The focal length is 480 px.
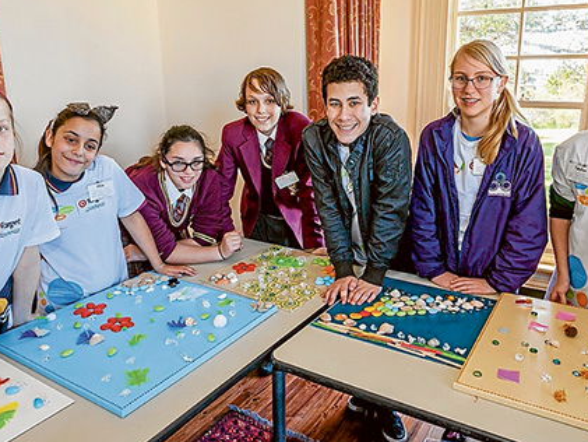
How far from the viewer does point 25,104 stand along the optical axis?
2.78m

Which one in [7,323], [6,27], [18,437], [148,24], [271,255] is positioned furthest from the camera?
[148,24]

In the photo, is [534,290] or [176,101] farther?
[176,101]

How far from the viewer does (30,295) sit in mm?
1500

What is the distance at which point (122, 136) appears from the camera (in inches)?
135

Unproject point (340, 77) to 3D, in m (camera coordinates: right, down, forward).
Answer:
(0.16, -0.48, 1.63)

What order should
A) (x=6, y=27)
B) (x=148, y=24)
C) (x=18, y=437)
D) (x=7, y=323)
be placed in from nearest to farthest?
(x=18, y=437)
(x=7, y=323)
(x=6, y=27)
(x=148, y=24)

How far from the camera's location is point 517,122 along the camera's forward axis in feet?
5.19

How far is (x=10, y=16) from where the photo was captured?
2643mm

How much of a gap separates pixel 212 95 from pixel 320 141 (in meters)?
1.96

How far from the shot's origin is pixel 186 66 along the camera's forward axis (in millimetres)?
3571

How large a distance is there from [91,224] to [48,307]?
313 millimetres

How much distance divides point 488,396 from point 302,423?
1.27 meters

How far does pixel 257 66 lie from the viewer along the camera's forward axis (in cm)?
327

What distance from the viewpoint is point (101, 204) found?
178cm

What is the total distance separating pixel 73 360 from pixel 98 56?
8.13 ft

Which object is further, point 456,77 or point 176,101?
point 176,101

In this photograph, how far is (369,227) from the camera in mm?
1769

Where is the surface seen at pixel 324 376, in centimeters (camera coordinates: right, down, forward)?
(7, 37, 112)

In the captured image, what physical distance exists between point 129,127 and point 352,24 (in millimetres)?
1704

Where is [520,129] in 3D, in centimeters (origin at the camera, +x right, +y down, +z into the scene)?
(75, -30, 157)

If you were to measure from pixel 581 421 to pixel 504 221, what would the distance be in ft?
2.65

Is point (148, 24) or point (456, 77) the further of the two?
point (148, 24)
